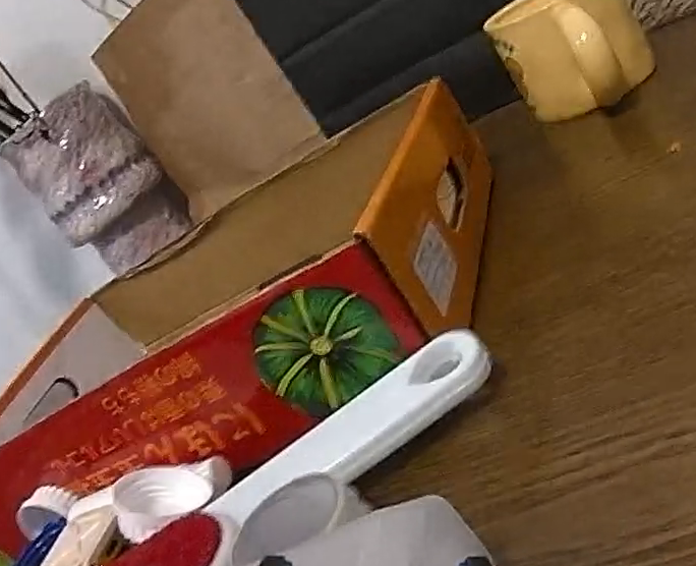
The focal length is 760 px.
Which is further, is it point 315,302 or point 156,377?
point 156,377

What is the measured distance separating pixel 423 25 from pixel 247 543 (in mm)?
470

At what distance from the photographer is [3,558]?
1.247 feet

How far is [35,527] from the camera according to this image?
36.3 centimetres

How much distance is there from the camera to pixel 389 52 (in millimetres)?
612

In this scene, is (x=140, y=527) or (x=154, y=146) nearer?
(x=140, y=527)

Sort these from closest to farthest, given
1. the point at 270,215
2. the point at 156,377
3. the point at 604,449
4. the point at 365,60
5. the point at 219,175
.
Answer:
the point at 604,449 → the point at 156,377 → the point at 270,215 → the point at 365,60 → the point at 219,175

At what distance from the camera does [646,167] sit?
0.347 metres

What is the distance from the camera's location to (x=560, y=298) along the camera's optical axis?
293 mm

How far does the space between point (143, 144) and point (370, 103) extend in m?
0.302

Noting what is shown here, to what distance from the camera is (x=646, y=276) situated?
0.268 metres

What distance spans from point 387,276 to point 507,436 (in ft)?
0.225

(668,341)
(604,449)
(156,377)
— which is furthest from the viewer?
(156,377)

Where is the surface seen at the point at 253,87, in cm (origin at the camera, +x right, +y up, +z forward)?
(-8.9, 18.7, 70.1)

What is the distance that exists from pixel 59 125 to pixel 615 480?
702 mm

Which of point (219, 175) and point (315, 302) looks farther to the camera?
point (219, 175)

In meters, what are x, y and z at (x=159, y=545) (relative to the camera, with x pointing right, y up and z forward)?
(-0.069, -0.092, 0.254)

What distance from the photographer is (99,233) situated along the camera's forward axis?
2.581 feet

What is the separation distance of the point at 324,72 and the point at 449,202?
0.328 m

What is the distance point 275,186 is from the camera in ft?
1.661

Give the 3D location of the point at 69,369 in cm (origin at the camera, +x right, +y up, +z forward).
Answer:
(-20.6, -5.9, 53.4)

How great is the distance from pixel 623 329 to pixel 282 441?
0.146m

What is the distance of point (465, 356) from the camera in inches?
9.99
